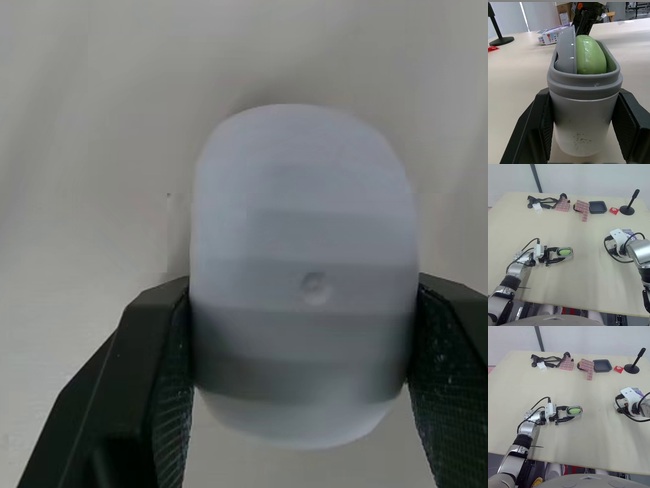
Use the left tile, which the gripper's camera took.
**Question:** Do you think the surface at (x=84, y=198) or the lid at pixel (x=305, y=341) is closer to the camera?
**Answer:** the lid at pixel (x=305, y=341)

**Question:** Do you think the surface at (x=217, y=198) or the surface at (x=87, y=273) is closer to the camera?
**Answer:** the surface at (x=217, y=198)

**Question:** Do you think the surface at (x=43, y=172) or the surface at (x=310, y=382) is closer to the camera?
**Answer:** the surface at (x=310, y=382)

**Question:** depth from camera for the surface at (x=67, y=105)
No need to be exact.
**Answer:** approx. 10 cm

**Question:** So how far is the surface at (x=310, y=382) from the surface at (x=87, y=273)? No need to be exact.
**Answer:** approx. 5 cm

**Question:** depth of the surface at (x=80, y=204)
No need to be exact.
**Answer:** approx. 10 cm

